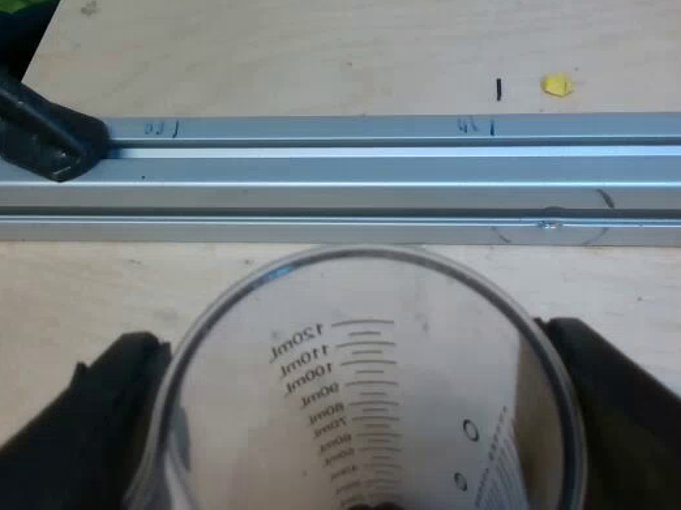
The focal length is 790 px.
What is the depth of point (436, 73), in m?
0.302
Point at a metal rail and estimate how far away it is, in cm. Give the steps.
Location: (512, 178)
Edge pixels: (310, 118), (310, 240)
Size in pixels = 240 − 118 = 122 px
Physical size ≈ 3.9 cm
Depth = focal length × physical size / size in pixels = 790 × 3.9 / 122 = 25.3 cm
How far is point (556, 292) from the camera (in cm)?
23.8
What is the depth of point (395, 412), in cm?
15.0
